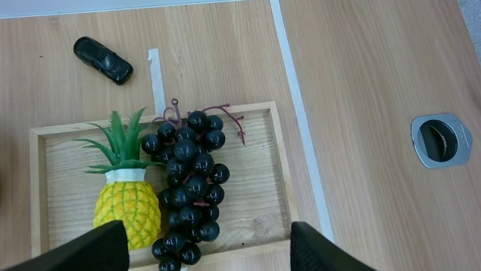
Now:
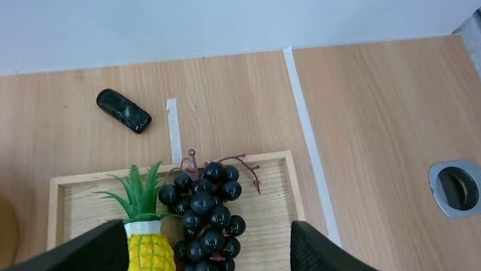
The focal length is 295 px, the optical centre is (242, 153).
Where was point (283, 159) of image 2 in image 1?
[268, 110]
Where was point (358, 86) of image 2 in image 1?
[346, 38]
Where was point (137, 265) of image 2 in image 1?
[121, 209]
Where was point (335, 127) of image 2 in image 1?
[321, 79]
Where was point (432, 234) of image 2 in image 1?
[411, 184]
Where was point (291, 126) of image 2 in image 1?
[276, 78]
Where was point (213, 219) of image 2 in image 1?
[197, 165]
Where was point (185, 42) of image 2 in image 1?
out of view
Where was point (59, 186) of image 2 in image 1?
[39, 137]
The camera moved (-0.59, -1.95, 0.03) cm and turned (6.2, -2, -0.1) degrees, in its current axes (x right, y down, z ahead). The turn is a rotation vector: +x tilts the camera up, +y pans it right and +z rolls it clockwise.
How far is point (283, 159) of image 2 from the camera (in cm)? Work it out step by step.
Same point in image 1: (268, 110)
Lens distortion: small
With the camera's turn undone = (268, 110) rotated by (-6.2, 2, 0.1) degrees = (278, 142)
Shift in y = 142 - 159 = -17 px
Pixels from centre = 142 - 153 = -11 px
Depth = (focal length × move down - pixels from centre × move ahead) / shift = (295 × (-1.95) - (-11) × 0.03) / (-17) = (-575.25 - (-0.33)) / (-17) = -574.92 / (-17) = 33.8 cm
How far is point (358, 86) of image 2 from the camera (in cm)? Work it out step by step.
Same point in image 1: (346, 38)
Lens distortion: small
With the camera's turn undone = (346, 38) rotated by (-6.2, 2, 0.1) degrees = (354, 72)
Shift in y = 72 - 86 = -14 px
Pixels from centre = 72 - 153 = -81 px
Depth = (focal length × move down - pixels from centre × move ahead) / shift = (295 × (-1.95) - (-81) × 0.03) / (-14) = (-575.25 - (-2.43)) / (-14) = -572.82 / (-14) = 40.9 cm
